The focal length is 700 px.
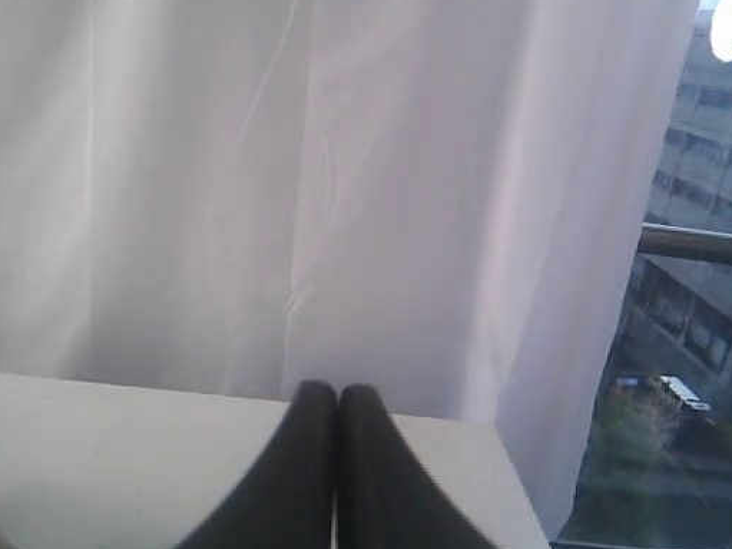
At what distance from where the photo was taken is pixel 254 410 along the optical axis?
814 millimetres

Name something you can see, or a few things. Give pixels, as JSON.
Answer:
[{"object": "window", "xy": [712, 296]}]

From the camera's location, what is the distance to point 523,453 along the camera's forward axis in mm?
954

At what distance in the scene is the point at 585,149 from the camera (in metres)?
0.827

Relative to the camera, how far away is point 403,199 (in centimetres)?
84.9

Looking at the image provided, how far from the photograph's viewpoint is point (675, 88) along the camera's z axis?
801 mm

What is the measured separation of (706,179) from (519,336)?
70.3 centimetres

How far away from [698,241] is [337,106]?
870 mm

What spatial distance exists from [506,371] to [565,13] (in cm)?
43.7

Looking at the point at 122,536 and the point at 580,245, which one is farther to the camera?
the point at 580,245

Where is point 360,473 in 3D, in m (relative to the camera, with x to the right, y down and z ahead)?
(-0.001, 0.025, 0.088)

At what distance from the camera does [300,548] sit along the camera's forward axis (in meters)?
0.072

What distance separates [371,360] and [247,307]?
17.3cm

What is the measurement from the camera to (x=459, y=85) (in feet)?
2.649

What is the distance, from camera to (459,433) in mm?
827

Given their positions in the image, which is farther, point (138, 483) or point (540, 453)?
point (540, 453)

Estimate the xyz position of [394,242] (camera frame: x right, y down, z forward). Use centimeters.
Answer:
(3.5, -3.9, 86.4)
